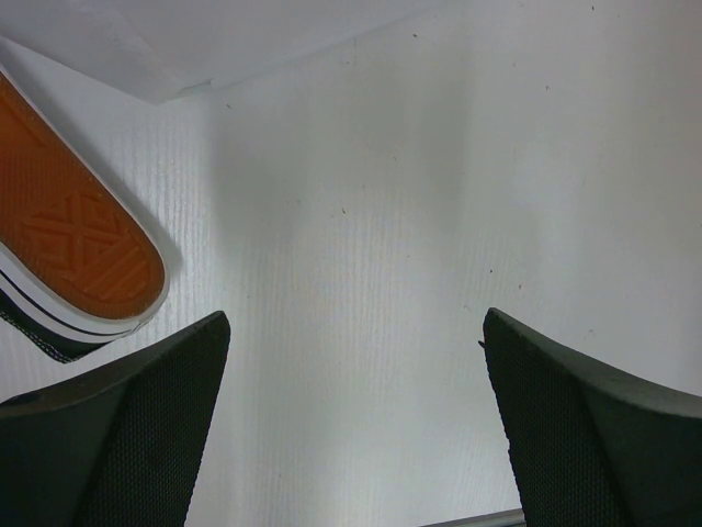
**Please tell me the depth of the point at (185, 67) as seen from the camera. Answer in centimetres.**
22.6

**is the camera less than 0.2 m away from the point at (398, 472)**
no

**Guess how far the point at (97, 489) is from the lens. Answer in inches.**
3.0

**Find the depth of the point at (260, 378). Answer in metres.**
0.282

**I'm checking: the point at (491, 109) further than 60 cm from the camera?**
no

